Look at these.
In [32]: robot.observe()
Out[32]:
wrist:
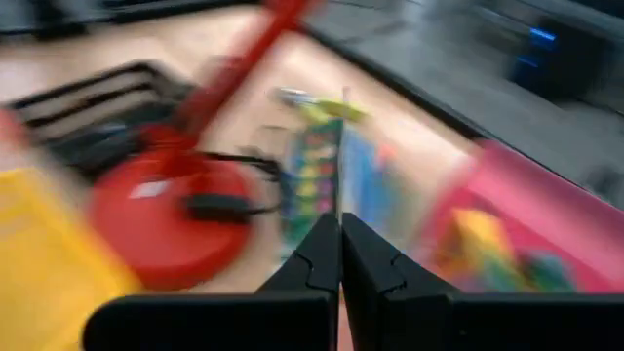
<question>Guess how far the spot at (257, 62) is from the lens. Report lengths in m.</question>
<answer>That's 0.235 meters.</answer>
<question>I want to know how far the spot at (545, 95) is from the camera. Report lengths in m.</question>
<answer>About 2.434 meters.</answer>
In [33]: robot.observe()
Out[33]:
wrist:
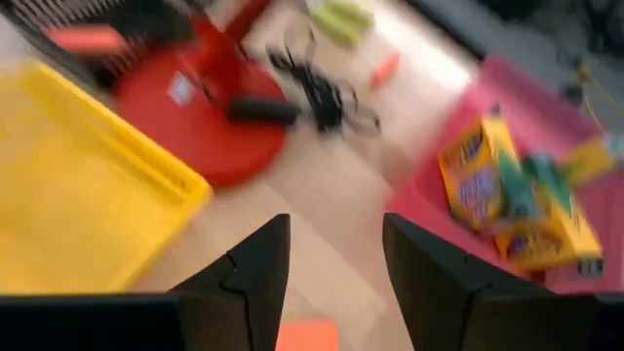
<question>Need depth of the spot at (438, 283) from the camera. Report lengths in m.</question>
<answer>Close to 0.069 meters.</answer>
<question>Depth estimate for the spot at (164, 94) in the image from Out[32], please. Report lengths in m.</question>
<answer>It's about 0.383 meters away.</answer>
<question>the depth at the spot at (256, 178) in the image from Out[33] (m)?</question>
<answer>That's 0.278 meters.</answer>
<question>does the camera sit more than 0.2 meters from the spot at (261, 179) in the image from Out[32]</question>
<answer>yes</answer>
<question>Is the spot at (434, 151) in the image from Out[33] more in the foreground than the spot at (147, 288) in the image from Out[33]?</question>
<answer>no</answer>
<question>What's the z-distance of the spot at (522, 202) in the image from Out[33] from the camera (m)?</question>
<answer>Somewhere near 0.251 meters.</answer>
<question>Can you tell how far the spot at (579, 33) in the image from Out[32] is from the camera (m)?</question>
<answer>It's 2.153 meters away.</answer>
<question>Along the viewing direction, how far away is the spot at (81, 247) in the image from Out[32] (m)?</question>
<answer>Its depth is about 0.212 meters.</answer>
